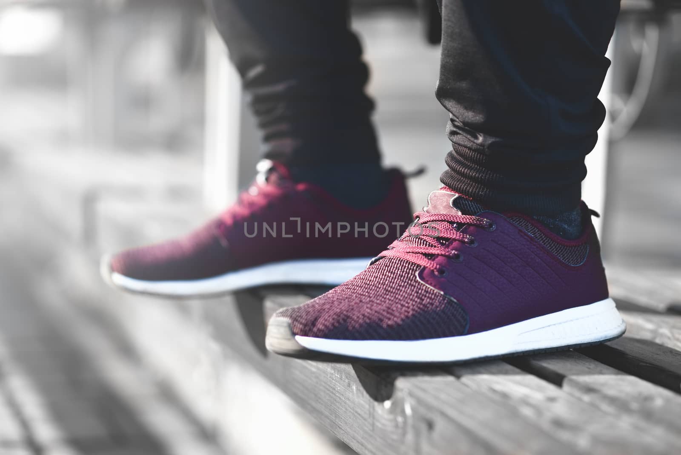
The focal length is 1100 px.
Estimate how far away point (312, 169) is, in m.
1.104
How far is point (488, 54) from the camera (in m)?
0.842
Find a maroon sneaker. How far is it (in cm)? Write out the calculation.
Pixel: (460, 294)
Edges: (270, 321), (602, 272)
Size in pixels = √((602 - 270)² + (321 - 272)²) = 336 px
Actual size ≈ 26.5 cm
Depth = focal length · actual size / size in pixels = 1100 · 26.5 / 336 = 86.8 cm
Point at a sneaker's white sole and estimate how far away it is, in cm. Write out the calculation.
Pixel: (490, 342)
Edges: (282, 352), (623, 323)
Size in pixels = √((623 - 282)² + (352 - 323)²) = 342 px
Actual size ≈ 27.1 cm
Depth = focal length · actual size / size in pixels = 1100 · 27.1 / 342 = 87.2 cm
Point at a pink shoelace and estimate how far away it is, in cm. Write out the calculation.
Pixel: (432, 236)
Edges: (380, 255), (492, 221)
Size in pixels = √((492 - 380)² + (255 - 221)²) = 117 px
Actual size ≈ 9.4 cm
Depth = focal length · actual size / size in pixels = 1100 · 9.4 / 117 = 88.4 cm
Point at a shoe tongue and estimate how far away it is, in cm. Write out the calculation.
Pixel: (451, 203)
Edges: (427, 200), (483, 208)
Size in pixels = √((483 - 427)² + (208 - 200)²) = 57 px
Actual size ≈ 4.5 cm
Depth = focal length · actual size / size in pixels = 1100 · 4.5 / 57 = 86.8 cm
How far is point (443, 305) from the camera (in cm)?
84.5
